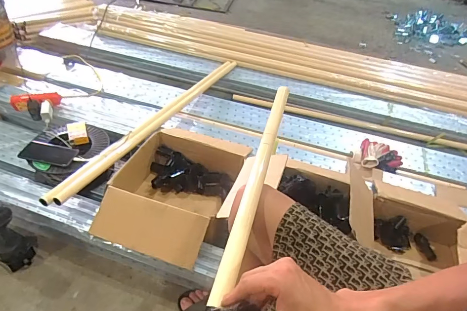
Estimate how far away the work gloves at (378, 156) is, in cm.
132.5
